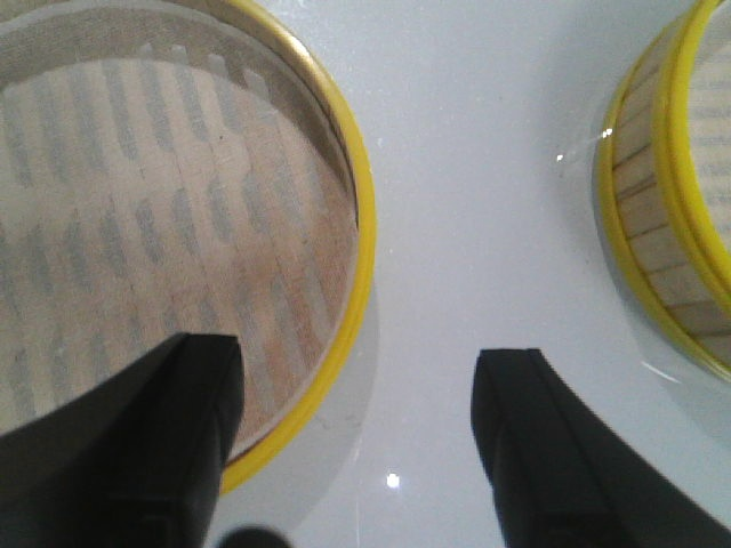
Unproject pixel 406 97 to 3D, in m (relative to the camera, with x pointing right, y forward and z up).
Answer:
(0.021, 0.300, 0.081)

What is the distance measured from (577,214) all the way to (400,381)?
12.7 centimetres

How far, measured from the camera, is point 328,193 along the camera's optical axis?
0.254 m

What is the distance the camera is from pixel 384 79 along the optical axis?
0.302 metres

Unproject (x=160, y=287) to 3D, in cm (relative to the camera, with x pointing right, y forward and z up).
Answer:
(-9.5, 25.9, -1.8)

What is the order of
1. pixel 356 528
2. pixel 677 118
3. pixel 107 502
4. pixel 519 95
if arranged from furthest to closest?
pixel 519 95, pixel 356 528, pixel 677 118, pixel 107 502

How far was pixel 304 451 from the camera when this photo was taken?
26.4cm

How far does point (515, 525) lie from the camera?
82mm

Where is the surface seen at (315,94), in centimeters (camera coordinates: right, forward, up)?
(-2.2, 24.1, 6.6)

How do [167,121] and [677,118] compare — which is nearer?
[677,118]

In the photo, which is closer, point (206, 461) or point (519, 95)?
point (206, 461)

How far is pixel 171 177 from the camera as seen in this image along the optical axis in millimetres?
265

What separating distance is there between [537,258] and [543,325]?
3.4cm

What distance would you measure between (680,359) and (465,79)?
0.181 metres

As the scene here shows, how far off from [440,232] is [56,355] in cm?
18.9

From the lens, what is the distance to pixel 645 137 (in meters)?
0.256

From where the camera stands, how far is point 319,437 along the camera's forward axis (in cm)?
26.6

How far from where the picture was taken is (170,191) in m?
0.264

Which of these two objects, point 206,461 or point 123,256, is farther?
point 123,256

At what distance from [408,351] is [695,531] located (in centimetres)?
21.1

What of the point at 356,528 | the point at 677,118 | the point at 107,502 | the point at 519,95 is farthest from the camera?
the point at 519,95

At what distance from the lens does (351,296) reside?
0.226 meters

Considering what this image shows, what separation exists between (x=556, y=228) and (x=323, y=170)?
126 mm
